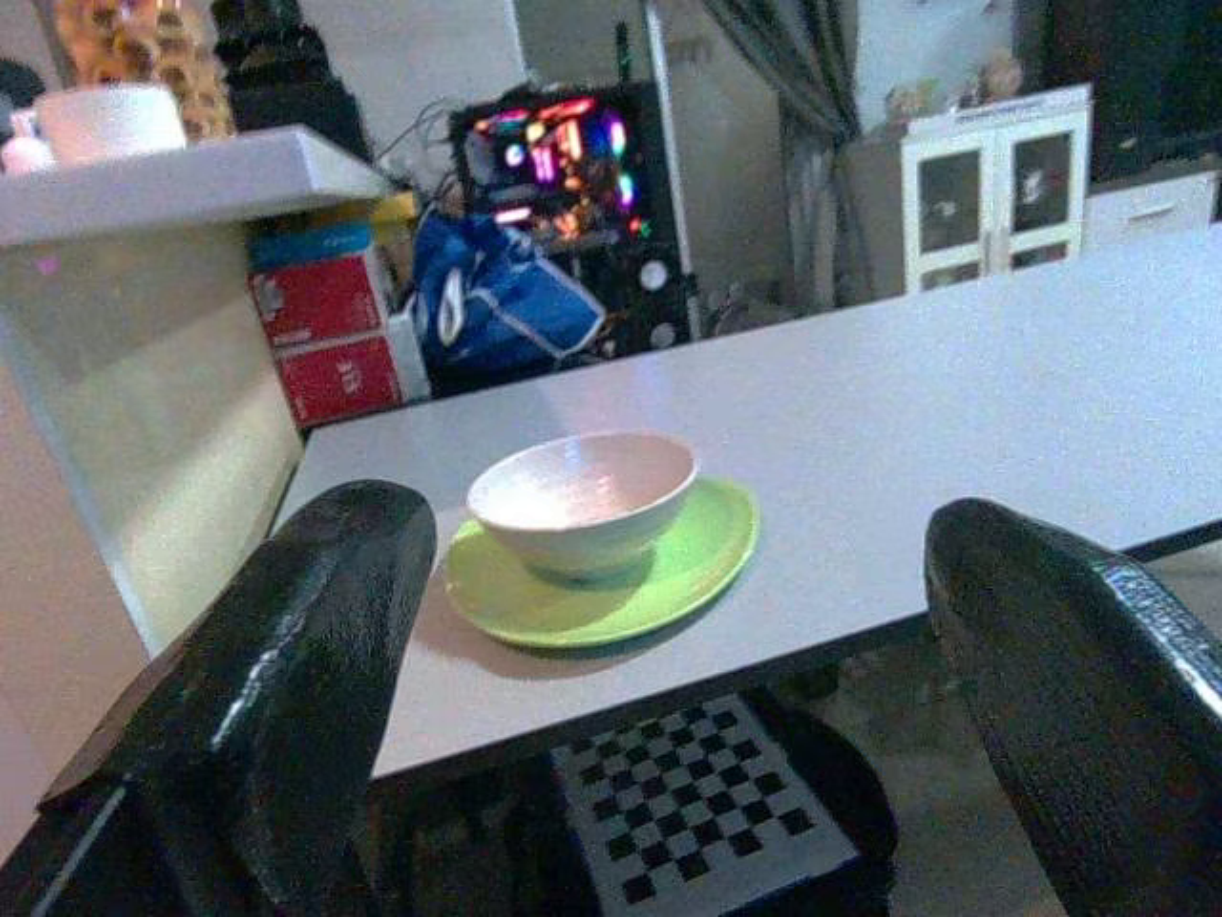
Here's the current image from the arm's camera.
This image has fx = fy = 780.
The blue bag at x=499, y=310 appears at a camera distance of one hundred seven centimetres.
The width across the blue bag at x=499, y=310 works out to twenty-five centimetres.
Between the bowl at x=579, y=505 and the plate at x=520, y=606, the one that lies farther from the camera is the bowl.
